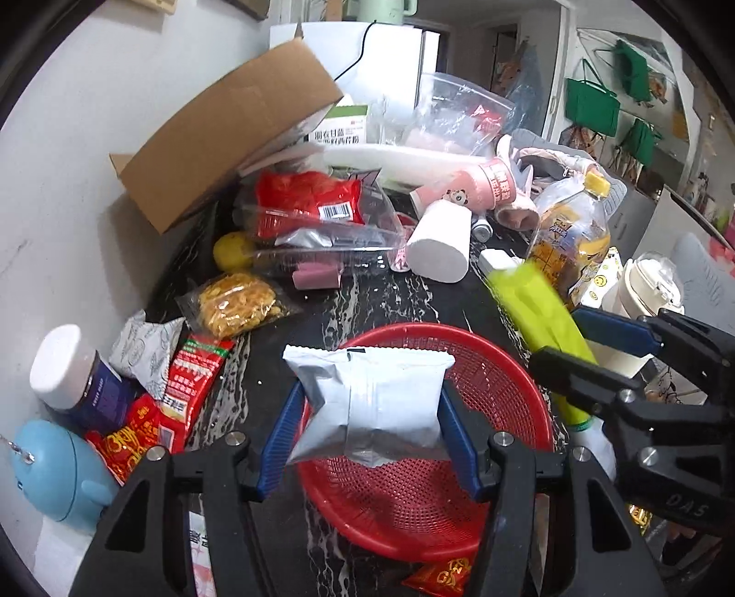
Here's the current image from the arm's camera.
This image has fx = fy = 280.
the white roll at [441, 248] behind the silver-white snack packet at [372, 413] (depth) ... 0.234 m
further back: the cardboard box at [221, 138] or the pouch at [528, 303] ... the cardboard box
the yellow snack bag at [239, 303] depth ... 0.275 m
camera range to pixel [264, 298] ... 0.290 m
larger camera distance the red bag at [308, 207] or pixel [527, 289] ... the red bag at [308, 207]
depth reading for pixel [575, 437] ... 0.094 m
